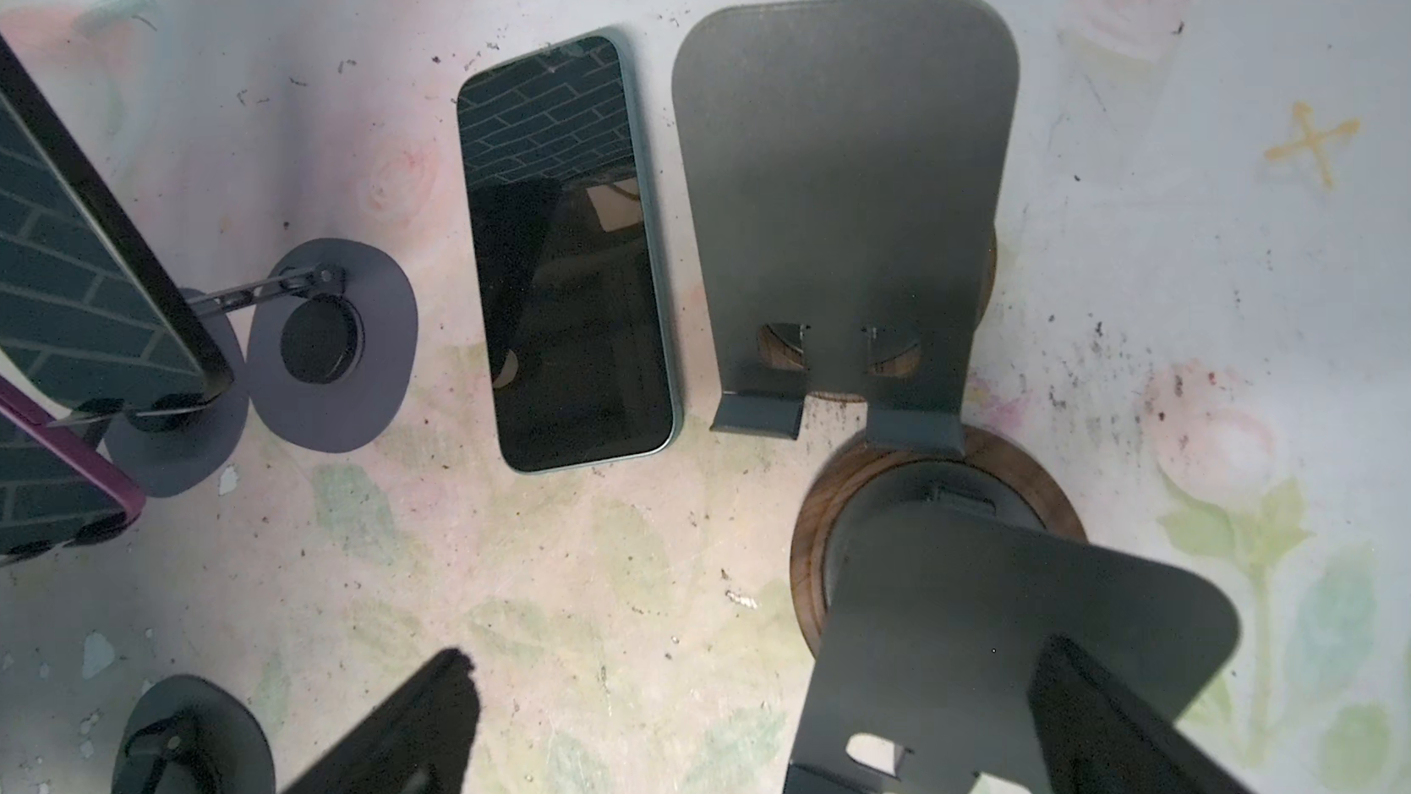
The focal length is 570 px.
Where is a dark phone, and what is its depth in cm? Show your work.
Location: (559, 201)
Endpoints: (539, 53), (593, 462)
Apparent size = √((593 − 539)² + (462 − 53)²) = 413 px
Physical size ≈ 14.7 cm
Depth = focal length × physical size / apparent size = 570 × 14.7 / 413 = 20.3 cm
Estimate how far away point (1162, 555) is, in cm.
17.8
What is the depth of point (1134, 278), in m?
0.185
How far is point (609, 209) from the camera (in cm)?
21.1
